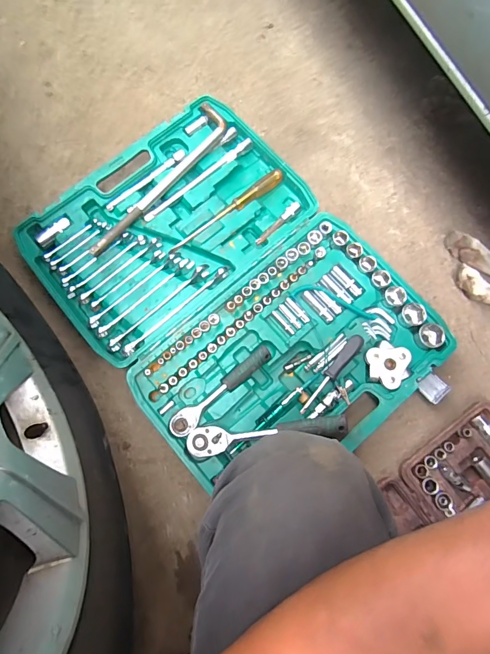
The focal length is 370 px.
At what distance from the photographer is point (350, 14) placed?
2.718 feet

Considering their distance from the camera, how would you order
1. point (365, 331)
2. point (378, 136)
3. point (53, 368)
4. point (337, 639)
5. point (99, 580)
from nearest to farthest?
point (337, 639), point (99, 580), point (53, 368), point (365, 331), point (378, 136)

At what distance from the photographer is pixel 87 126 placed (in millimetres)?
749

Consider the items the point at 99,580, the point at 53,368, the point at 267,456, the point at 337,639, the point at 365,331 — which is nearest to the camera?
the point at 337,639

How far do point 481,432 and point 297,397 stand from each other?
297 millimetres

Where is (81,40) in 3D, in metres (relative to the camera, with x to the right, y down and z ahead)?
(-0.347, -0.606, 0.784)

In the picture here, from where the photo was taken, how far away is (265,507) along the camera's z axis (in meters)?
0.284

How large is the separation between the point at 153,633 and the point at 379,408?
47.3cm

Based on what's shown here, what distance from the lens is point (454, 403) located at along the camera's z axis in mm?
628

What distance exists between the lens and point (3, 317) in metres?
0.486

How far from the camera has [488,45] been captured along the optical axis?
38.6 centimetres

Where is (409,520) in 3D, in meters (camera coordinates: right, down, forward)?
(0.250, 0.295, 0.565)

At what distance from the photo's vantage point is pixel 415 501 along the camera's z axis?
56.2cm

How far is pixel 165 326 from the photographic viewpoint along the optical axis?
60.9cm

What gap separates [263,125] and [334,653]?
2.618 feet

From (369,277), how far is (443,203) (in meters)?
0.234

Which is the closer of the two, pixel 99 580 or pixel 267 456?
pixel 267 456

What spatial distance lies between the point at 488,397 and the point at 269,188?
530 millimetres

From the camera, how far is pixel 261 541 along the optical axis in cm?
27.4

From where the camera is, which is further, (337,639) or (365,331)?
(365,331)

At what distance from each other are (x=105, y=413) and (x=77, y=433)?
0.096m

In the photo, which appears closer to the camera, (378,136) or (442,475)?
(442,475)

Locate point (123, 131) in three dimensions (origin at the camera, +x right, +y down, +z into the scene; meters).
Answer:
(-0.248, -0.399, 0.754)
